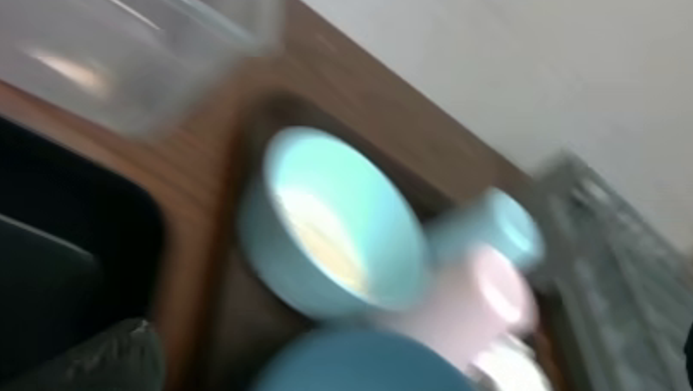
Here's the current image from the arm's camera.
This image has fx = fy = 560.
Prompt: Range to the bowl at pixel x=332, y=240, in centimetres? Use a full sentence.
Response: In camera coordinates, the bowl at pixel x=332, y=240 has a depth of 37.6cm.

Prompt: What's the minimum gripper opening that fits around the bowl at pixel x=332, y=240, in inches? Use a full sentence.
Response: The width across the bowl at pixel x=332, y=240 works out to 4.7in.

